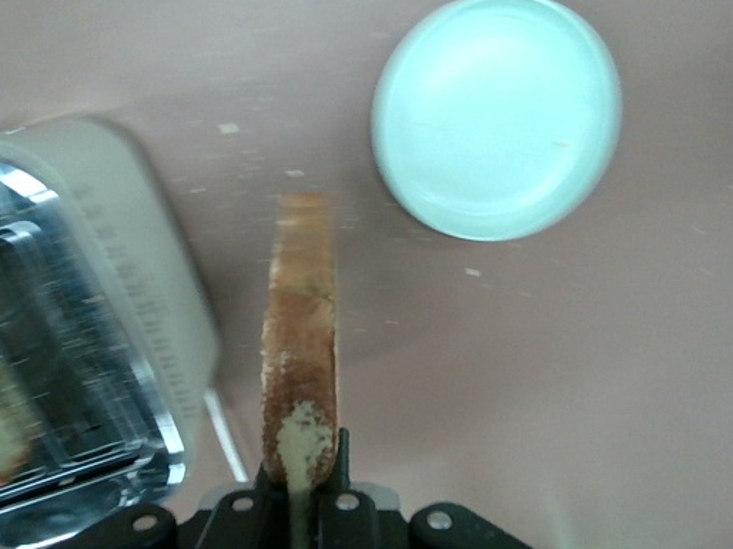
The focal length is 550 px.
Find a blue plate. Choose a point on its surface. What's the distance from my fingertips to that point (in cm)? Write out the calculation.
Where the fingertips would meet: at (307, 458), depth ≈ 16.4 cm
Blue plate: at (498, 101), depth ≈ 46.2 cm
Ahead = object depth - fingertip depth = 46.2 - 16.4 = 29.8 cm
Right of the fingertips ≈ 14.1 cm
Down from the fingertips ≈ -18.6 cm
Distance = √(ahead² + right² + down²) = √(29.8² + 14.1² + (-18.6)²) = 37.9 cm
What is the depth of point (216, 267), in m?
0.49
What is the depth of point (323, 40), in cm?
44.0
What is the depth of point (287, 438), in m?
0.12
